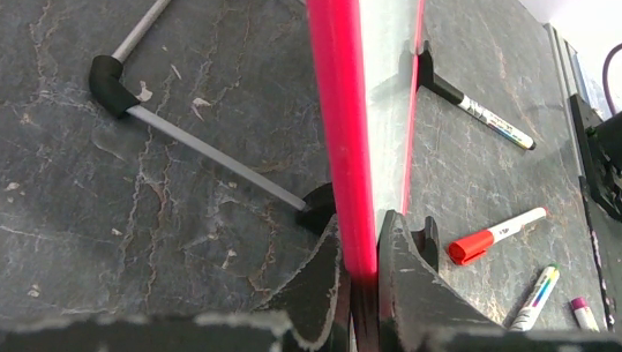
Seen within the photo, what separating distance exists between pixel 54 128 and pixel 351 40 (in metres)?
0.15

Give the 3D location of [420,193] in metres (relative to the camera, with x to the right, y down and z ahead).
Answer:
(0.067, 0.010, 0.297)

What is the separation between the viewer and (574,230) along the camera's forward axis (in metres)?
0.41

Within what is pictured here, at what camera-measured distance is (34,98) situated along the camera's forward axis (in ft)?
0.61

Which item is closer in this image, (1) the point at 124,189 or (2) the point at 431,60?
(1) the point at 124,189

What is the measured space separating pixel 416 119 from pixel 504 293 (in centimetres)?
12.8

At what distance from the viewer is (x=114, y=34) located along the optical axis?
22.0cm

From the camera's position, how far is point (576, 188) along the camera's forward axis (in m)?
0.46

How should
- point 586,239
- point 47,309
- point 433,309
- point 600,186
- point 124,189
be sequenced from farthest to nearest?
point 600,186 → point 586,239 → point 124,189 → point 47,309 → point 433,309

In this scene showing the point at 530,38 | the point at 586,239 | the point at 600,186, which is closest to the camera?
the point at 586,239

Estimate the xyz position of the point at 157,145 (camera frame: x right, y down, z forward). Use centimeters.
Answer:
(-5.9, -1.2, 20.5)

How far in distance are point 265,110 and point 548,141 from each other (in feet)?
1.14

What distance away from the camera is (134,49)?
0.22 metres

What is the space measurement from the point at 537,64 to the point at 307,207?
494mm

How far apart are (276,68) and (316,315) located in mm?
213

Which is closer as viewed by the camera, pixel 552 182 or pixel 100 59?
pixel 100 59

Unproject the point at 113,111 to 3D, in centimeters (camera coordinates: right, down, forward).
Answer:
(-7.3, -2.5, 19.8)

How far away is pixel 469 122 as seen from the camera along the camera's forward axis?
38.7 cm

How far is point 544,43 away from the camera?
0.67 m

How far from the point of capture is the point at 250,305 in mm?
194

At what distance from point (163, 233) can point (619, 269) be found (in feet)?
1.35

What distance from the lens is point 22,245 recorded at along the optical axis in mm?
160

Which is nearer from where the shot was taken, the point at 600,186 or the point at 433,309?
the point at 433,309
